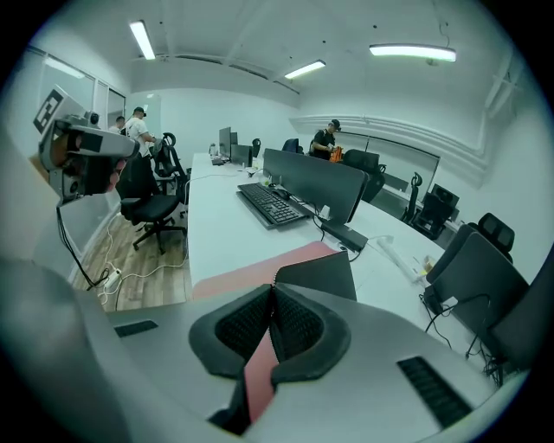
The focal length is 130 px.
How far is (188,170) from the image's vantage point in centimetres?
307.4

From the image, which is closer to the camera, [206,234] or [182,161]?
[206,234]

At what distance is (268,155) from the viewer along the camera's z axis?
0.94 meters

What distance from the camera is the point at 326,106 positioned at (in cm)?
299.2

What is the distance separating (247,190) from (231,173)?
0.60 metres

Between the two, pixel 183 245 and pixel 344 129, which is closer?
pixel 183 245

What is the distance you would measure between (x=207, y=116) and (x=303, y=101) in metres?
3.23

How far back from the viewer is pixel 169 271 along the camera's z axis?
3.231 ft

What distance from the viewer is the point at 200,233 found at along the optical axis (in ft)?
1.31

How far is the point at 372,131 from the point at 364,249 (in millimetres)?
3692

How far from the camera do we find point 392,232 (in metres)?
0.58

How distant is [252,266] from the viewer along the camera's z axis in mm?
325

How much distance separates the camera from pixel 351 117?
90.90 inches

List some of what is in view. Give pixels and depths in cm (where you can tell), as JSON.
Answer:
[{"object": "desk", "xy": [216, 234], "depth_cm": 41.1}, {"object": "pink sheet", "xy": [257, 368]}]

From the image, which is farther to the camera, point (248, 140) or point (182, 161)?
point (248, 140)

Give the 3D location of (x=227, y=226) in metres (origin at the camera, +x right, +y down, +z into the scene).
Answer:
(-0.177, 0.024, 0.455)

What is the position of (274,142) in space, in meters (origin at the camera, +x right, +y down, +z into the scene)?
(-0.045, -2.587, 3.996)

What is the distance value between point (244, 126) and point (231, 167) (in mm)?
2932
